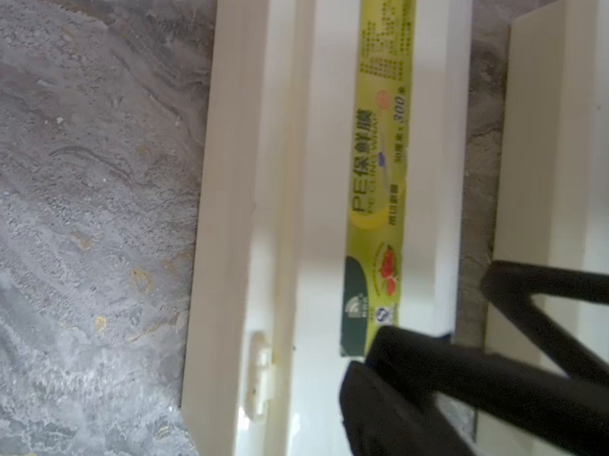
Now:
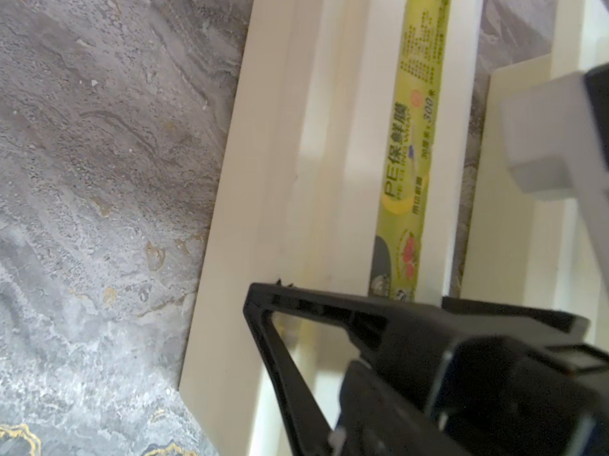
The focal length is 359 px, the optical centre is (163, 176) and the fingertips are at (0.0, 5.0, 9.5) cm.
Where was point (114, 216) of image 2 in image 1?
[95, 247]
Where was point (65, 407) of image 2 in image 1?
[69, 433]
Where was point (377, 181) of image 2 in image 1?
[342, 200]
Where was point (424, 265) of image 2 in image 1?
[407, 276]
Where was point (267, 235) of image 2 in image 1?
[236, 265]
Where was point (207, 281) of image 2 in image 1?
[196, 299]
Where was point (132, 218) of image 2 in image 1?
[114, 247]
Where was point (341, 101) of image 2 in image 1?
[293, 126]
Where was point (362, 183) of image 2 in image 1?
[323, 208]
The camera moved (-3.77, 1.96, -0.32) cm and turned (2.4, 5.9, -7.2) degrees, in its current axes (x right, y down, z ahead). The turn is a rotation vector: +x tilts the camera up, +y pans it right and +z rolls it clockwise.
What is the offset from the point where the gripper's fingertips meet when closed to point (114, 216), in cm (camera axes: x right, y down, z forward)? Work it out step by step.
In image 1: (95, 247)
Lens distortion: small
Without the rotation = (95, 247) rotated by (-2.4, -5.9, 7.2) degrees = (45, 253)
Shift in x = 45 − 114 = -69 px
Pixels from centre = 45 − 163 = -118 px
Depth = (focal length × move right − pixels from centre × move ahead) / shift = (359 × (-3.77) − (-118) × (-0.32)) / (-69) = (-1353.43 − 37.76) / (-69) = -1391.19 / (-69) = 20.2 cm
Right of the camera ≈ -2.8 cm
Down from the camera ≈ 2.1 cm
From the fingertips = (right, down, depth) − fingertips = (-2.8, 2.1, 20.2) − (0.0, 5.0, 9.5) = (-2.8, -2.9, 10.7) cm
Between the fingers? no
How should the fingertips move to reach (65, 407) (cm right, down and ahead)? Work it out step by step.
In image 1: (69, 433)
Lens distortion: small
Without the rotation = (69, 433) rotated by (-2.4, -5.9, 7.2) degrees = (-11, 450)
Shift in x = -11 − 65 = -76 px
Pixels from centre = -11 − 163 = -174 px
Depth = (focal length × move right − pixels from centre × move ahead) / shift = (359 × (-3.77) − (-174) × (-0.32)) / (-76) = (-1353.43 − 55.68) / (-76) = -1409.11 / (-76) = 18.5 cm
Right of the camera ≈ -5.1 cm
Down from the camera ≈ 11.1 cm
From the fingertips = (right, down, depth) − fingertips = (-5.1, 11.1, 18.5) − (0.0, 5.0, 9.5) = (-5.1, 6.1, 9.0) cm
Between the fingers? no
